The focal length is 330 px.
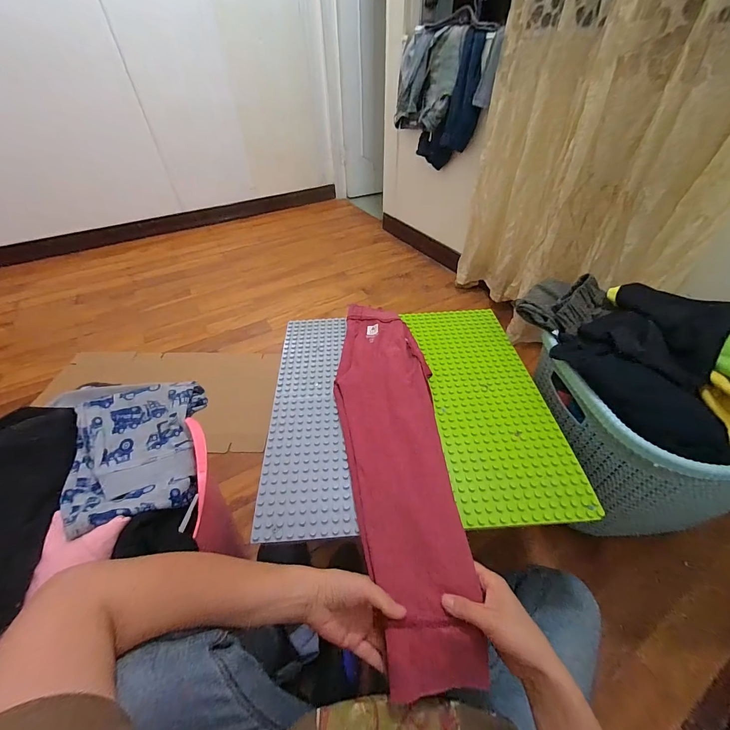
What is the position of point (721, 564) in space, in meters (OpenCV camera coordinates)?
(0.795, 0.445, 0.736)

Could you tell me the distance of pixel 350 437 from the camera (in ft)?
1.817

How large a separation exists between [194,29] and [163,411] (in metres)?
2.081

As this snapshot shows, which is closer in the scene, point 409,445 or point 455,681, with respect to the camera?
point 455,681

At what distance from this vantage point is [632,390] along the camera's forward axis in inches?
22.44

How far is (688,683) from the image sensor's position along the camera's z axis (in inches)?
22.52

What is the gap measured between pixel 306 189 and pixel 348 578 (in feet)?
7.339

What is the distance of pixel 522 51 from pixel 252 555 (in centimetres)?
146.0

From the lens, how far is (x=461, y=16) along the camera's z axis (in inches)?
42.28

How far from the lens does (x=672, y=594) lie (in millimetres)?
666

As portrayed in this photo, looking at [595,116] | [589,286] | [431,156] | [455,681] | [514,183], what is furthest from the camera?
[431,156]

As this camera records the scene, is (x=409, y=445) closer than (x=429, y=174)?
Yes

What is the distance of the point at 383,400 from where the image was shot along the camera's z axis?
1.996 ft

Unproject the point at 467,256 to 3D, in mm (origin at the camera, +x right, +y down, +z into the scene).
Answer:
(410, -434, 1317)

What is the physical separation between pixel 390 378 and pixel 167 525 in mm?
418

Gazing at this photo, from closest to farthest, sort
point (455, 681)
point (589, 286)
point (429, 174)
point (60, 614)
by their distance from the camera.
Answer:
point (60, 614)
point (455, 681)
point (589, 286)
point (429, 174)

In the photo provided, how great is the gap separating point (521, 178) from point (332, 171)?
1.400m

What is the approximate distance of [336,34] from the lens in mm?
1711

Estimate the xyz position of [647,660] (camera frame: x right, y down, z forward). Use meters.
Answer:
(0.513, 0.536, 0.598)

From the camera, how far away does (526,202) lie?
1.075m

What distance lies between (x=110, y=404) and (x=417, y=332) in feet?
1.949

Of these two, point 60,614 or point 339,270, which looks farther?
point 339,270

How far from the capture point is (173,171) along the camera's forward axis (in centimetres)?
179.6
